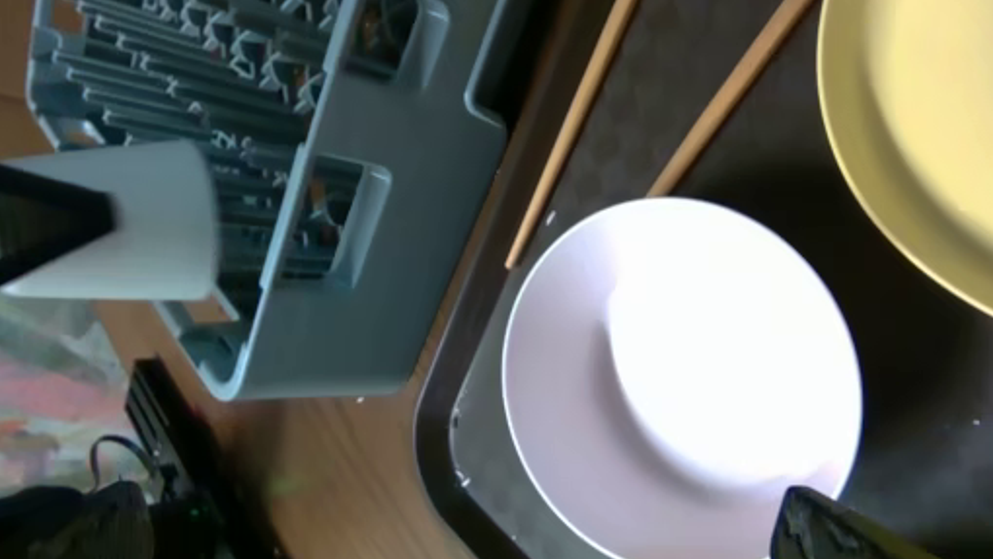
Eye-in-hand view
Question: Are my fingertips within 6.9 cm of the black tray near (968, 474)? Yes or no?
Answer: No.

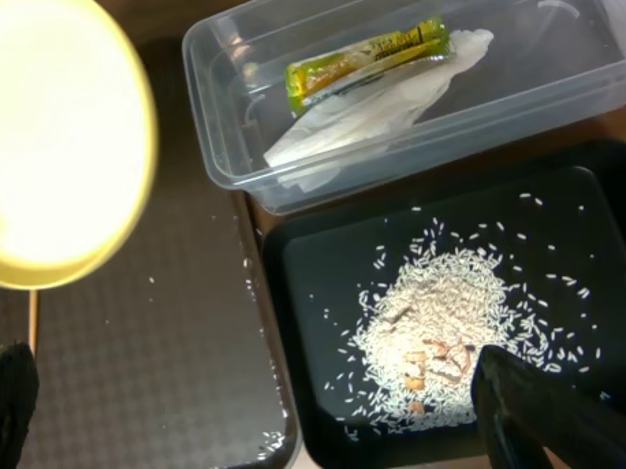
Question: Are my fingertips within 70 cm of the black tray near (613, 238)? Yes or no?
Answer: Yes.

